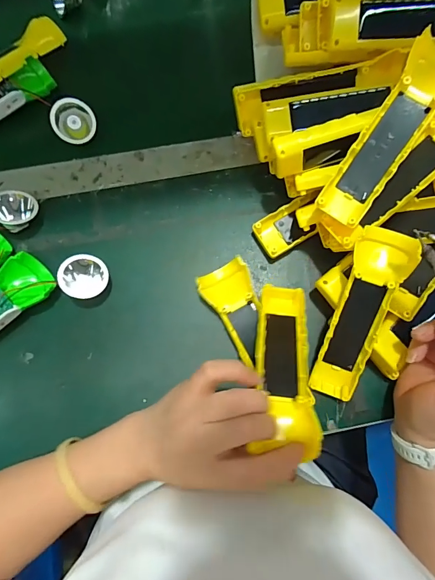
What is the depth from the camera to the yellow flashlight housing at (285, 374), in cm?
30.6
